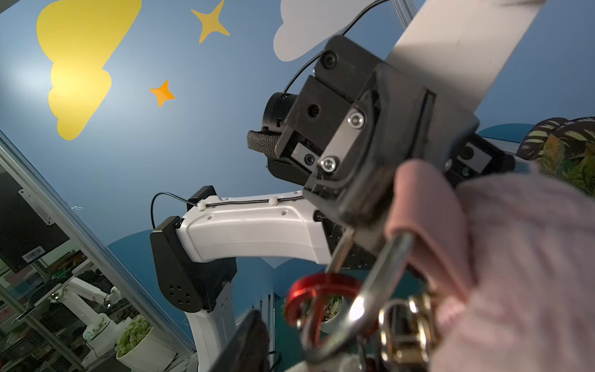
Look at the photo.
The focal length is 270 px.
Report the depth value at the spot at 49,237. ~81.8cm
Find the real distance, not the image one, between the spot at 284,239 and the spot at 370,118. ~18.5cm
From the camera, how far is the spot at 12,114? ~72.1cm
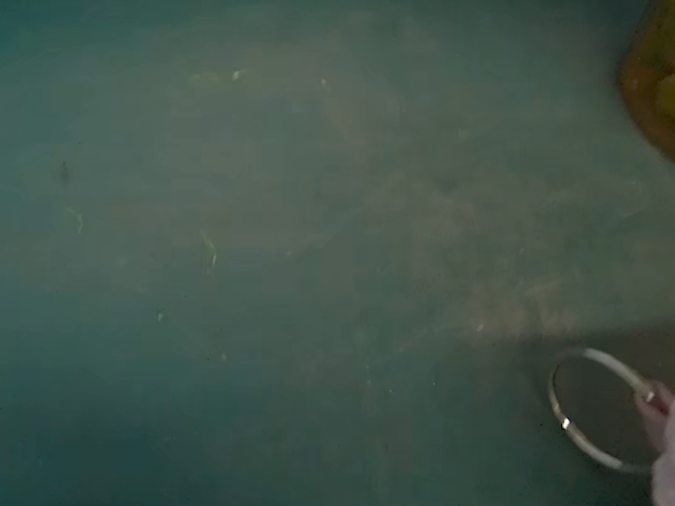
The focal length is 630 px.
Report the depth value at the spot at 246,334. ~23.6cm
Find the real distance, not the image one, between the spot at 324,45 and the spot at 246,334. ~17.0cm
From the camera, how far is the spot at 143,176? ~27.2cm
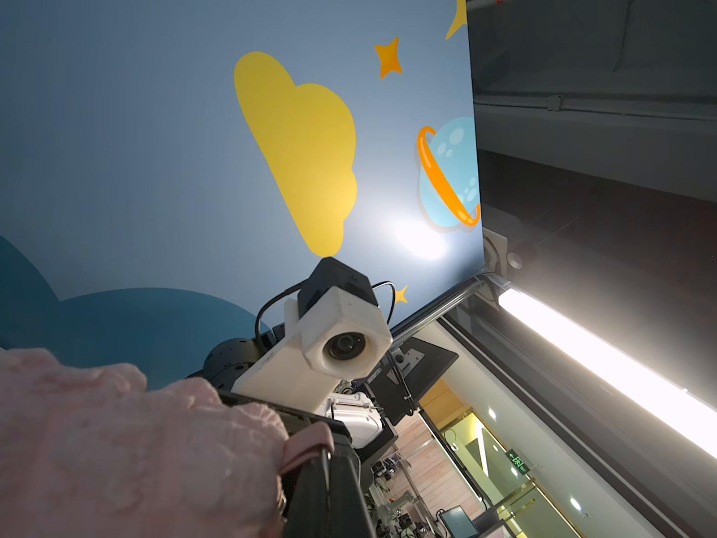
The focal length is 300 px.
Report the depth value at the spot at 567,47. ~196.5cm
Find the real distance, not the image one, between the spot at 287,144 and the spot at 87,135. ~27.6cm
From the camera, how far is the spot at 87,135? ~38.7cm
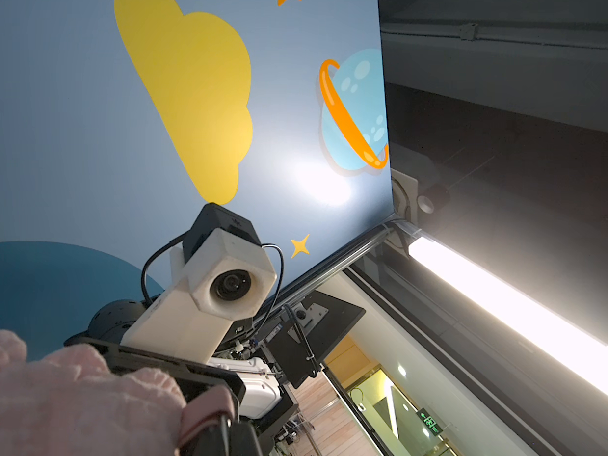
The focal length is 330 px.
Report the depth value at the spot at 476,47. ~185.2cm
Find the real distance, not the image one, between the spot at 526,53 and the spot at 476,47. ~23.8cm
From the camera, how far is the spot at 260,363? ~49.7cm
